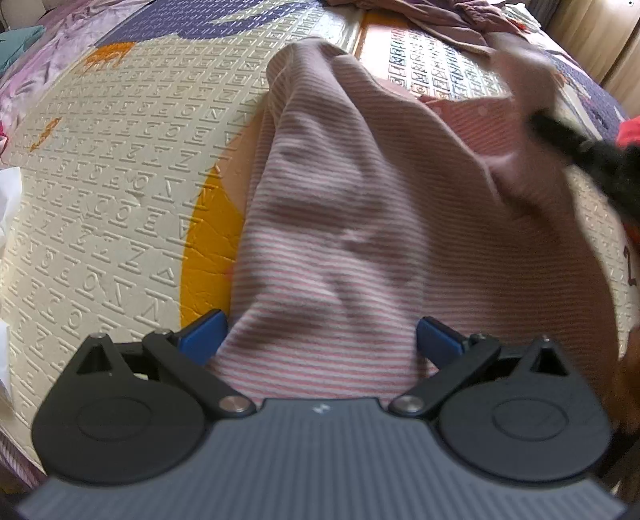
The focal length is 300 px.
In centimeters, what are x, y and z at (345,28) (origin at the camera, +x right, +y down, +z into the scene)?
(3.2, -28.3, 30.8)

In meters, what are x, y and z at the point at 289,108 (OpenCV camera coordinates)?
(-0.019, -0.082, 0.162)

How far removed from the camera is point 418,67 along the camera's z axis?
0.28 m

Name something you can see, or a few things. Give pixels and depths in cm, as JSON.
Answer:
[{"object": "embossed cream play mat", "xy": [119, 180], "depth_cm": 17.5}, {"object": "pink-and-white striped garment", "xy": [360, 223], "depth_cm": 15.3}]

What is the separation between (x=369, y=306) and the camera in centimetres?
13.7

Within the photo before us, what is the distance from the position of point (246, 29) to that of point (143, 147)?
0.698 ft

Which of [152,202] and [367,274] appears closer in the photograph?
[367,274]

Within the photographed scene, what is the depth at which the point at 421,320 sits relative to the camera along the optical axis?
5.08 inches

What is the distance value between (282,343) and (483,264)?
119 millimetres

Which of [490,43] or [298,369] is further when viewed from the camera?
[490,43]

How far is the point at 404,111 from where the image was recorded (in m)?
0.16

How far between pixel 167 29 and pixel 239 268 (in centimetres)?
37.6

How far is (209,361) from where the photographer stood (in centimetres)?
12.1

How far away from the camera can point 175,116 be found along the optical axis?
206 millimetres

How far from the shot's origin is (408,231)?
15.1 centimetres

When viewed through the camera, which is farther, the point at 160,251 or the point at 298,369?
the point at 160,251

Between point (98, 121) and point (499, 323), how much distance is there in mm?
356

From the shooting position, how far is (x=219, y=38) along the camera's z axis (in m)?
0.27
